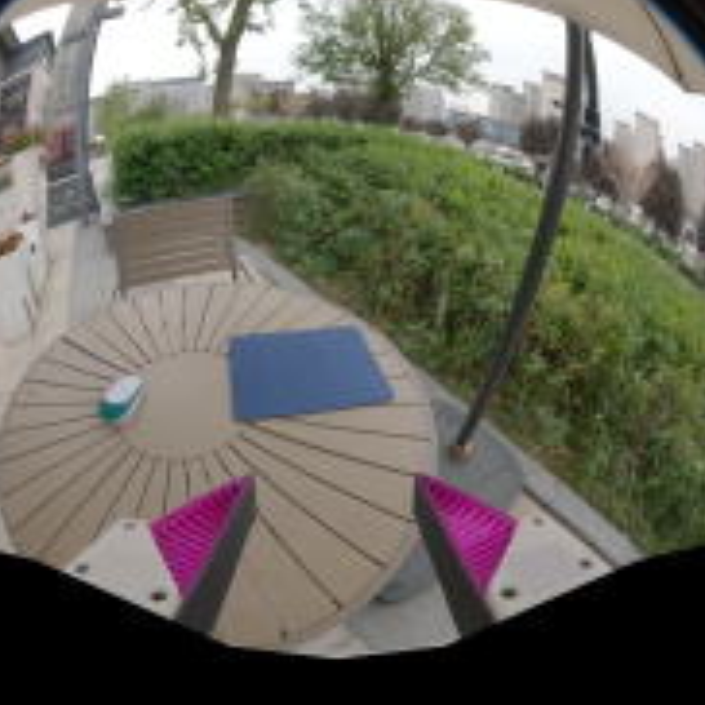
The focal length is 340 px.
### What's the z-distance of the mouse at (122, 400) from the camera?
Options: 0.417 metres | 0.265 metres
0.417 metres

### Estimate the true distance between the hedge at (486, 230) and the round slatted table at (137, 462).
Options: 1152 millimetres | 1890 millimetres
1890 millimetres

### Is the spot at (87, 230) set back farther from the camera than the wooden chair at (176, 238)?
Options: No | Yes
Yes

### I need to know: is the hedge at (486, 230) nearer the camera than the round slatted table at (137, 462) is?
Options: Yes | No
No

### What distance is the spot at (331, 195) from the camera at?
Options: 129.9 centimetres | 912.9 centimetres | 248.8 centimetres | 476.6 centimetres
248.8 centimetres

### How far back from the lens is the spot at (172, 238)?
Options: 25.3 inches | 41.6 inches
41.6 inches

